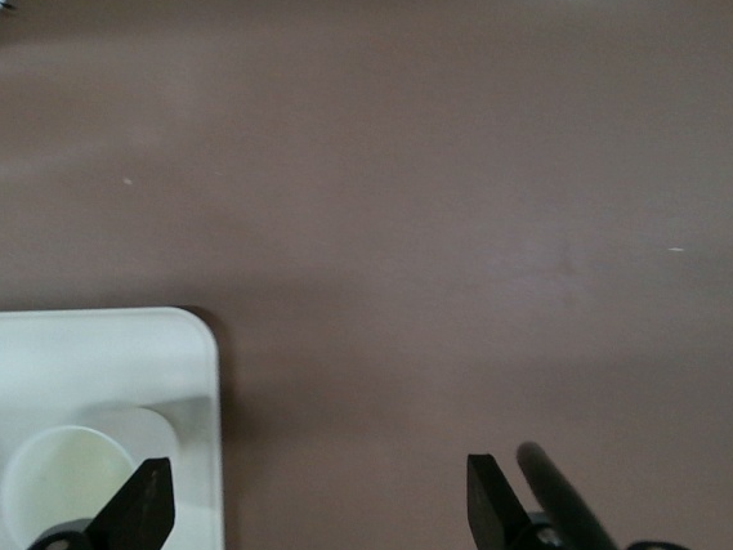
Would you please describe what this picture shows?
A plain brownish surface fills most of the view, with a white tray holding a white cup at the lower left and black gripper fingers along the bottom edge.
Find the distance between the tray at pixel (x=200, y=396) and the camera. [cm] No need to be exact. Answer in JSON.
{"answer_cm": 34}
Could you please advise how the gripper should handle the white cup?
Grip it gently and keep it upright.
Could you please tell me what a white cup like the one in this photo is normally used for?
A cup is normally used for holding drinks.
